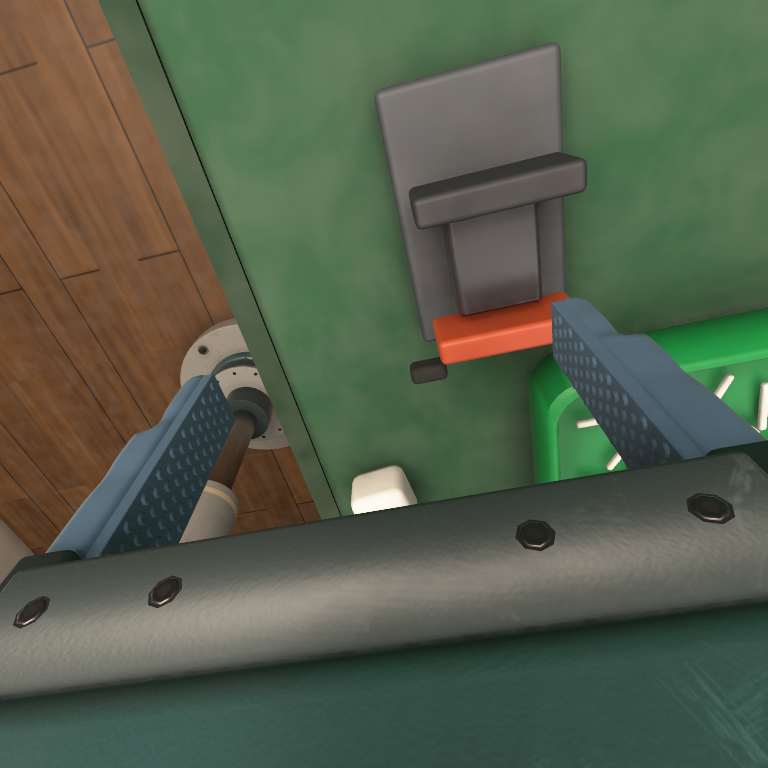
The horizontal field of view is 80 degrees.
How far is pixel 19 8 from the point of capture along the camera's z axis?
809 millimetres

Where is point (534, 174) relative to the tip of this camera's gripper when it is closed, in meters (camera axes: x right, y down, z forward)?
(0.064, -0.082, 0.040)

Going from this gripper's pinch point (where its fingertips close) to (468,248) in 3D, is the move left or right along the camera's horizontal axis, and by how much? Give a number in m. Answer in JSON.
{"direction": "right", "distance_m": 0.043}

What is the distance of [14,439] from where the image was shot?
4.298 feet

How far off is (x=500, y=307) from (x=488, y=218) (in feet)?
0.16

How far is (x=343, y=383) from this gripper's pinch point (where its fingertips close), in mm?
177

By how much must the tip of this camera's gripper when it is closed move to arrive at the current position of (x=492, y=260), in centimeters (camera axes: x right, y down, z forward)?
(5.6, -5.6, 8.0)

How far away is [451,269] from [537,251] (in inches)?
1.73

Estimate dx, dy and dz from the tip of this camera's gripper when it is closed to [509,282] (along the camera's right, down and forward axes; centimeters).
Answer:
(6.6, -4.7, 8.6)

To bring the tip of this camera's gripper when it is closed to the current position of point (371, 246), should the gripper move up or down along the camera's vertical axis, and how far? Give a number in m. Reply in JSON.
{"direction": "up", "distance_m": 0.077}

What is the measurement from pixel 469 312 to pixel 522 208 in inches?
2.25

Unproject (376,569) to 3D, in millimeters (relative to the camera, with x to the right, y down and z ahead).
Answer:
(-1, 24, 58)

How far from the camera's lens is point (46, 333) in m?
1.14

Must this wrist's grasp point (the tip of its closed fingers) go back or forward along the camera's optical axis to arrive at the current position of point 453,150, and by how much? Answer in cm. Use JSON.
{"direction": "forward", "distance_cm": 8.1}

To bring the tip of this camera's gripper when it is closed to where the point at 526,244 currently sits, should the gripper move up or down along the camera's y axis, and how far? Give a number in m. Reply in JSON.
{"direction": "up", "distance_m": 0.063}

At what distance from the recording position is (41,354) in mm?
1168

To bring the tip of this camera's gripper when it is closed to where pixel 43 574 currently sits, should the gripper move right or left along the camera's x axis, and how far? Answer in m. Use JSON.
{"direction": "left", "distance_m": 0.052}

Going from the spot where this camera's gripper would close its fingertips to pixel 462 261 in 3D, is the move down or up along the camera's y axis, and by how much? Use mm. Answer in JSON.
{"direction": "up", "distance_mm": 56}

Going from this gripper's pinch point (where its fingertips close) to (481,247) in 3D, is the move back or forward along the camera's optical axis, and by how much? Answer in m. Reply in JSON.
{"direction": "forward", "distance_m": 0.077}

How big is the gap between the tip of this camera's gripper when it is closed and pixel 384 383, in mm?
175
